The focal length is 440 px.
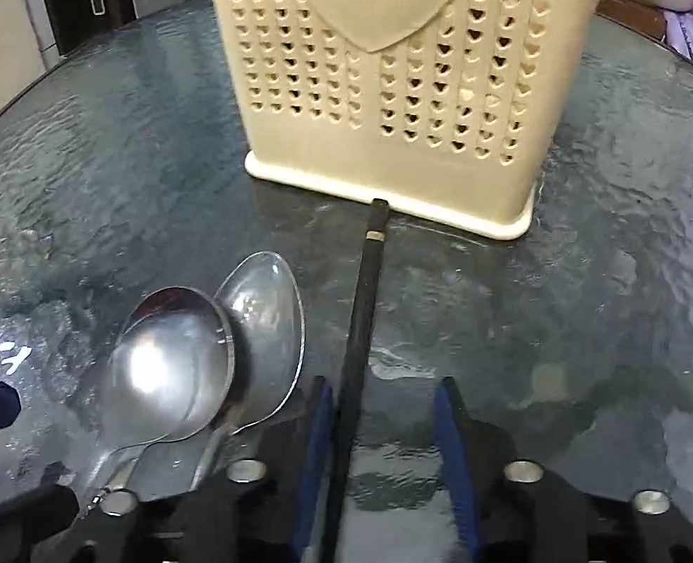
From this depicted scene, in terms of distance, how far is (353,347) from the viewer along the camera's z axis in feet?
0.48

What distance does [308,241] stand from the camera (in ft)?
0.58

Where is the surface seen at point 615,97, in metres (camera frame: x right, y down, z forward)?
(0.200, -0.140, 0.260)

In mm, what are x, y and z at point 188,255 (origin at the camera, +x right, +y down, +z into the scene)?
(-67, -11, 175)

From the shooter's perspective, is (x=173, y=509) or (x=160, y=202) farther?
(x=160, y=202)

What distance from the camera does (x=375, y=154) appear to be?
166mm

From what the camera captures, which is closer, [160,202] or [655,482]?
[655,482]

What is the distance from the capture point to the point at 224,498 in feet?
0.23

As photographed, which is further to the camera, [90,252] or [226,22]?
[90,252]

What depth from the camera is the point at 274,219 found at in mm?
184

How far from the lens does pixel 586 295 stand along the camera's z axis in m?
0.15

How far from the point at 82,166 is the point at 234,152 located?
10.4cm

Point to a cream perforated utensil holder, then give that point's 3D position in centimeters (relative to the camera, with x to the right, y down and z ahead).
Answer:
(397, 20), at (1.4, -8.1, 11.6)

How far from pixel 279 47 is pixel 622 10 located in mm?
673

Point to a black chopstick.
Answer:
(357, 331)

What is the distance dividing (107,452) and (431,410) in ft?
0.36

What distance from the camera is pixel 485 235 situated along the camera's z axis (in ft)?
0.57

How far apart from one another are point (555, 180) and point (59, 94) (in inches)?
15.78

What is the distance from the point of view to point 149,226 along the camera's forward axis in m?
0.19
